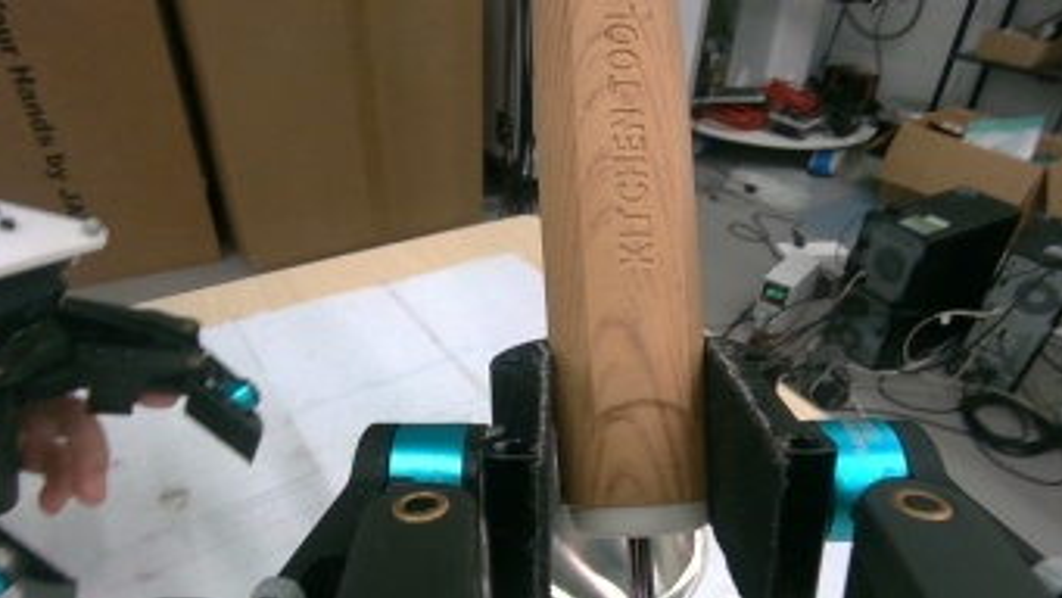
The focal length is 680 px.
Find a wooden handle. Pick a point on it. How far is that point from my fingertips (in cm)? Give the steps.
Where the fingertips would meet: pixel (609, 412), depth ~ 11.2 cm
Wooden handle: pixel (608, 70), depth ~ 9.8 cm
Ahead = object depth - fingertip depth = 9.8 - 11.2 = -1.4 cm
Right of the fingertips ~ -0.1 cm
Down from the fingertips ~ -5.1 cm
Straight-line distance = sqrt(ahead**2 + right**2 + down**2) = sqrt((-1.4)**2 + (-0.1)**2 + (-5.1)**2) = 5.3 cm
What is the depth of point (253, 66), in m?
1.594
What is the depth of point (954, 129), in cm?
246.0
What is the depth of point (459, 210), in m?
2.170
